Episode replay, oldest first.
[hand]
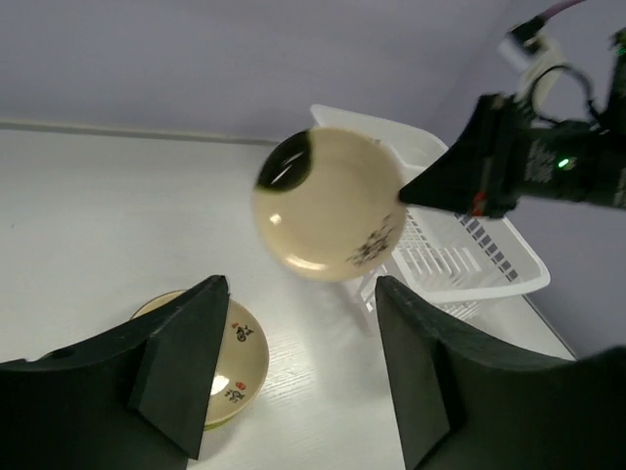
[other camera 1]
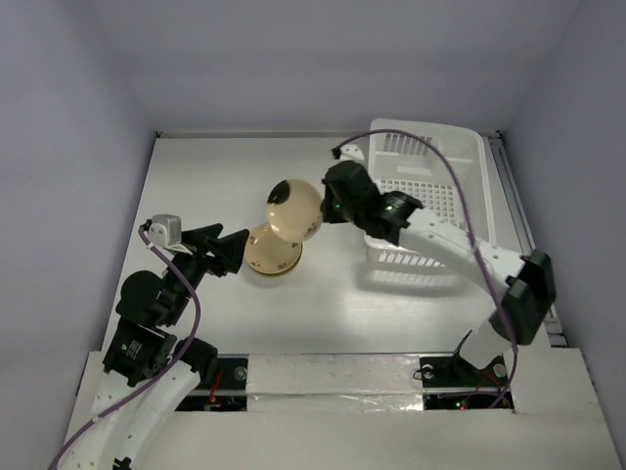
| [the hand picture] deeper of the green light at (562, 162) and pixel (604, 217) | pixel (604, 217) |
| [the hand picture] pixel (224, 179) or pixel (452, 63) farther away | pixel (452, 63) |
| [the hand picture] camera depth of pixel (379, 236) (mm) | 376 |
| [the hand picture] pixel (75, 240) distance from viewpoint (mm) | 494 |
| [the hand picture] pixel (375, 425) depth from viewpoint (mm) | 472 |
